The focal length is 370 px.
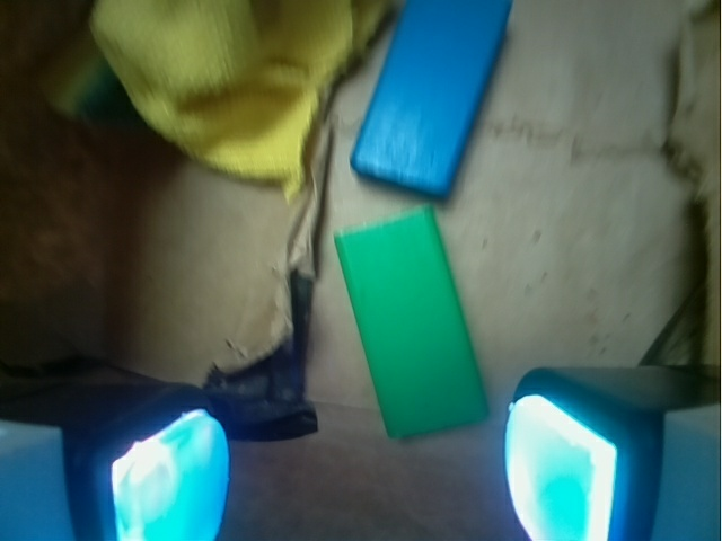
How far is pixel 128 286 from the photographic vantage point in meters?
0.140

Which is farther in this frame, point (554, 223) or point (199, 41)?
point (554, 223)

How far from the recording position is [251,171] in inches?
4.62

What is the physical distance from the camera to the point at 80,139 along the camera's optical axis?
133mm

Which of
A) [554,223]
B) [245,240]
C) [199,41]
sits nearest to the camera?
[199,41]

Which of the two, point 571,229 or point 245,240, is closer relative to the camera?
point 571,229

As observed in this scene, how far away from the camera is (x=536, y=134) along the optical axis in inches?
4.22

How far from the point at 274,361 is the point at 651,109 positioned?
138 mm

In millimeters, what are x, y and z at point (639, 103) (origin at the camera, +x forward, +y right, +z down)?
(99, 85, -50)

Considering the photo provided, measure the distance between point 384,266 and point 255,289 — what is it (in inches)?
1.88

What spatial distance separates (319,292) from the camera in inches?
4.84

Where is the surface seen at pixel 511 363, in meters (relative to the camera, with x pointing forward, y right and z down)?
(0.110, 0.050, 0.026)

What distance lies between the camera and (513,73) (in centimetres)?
10.8

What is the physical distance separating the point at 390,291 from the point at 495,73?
7.4cm

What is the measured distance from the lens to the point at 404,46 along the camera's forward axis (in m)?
0.100

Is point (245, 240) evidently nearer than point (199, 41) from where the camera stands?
No

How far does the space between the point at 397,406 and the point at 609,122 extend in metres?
0.102

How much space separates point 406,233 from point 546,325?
0.050 m

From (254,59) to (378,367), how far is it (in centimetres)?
9.2

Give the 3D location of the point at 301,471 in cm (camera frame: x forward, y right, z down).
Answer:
(12.5, -1.4, 6.7)

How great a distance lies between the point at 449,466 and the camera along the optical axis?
114mm

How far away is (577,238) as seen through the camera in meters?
0.105

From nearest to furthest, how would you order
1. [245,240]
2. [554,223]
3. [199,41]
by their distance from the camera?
1. [199,41]
2. [554,223]
3. [245,240]
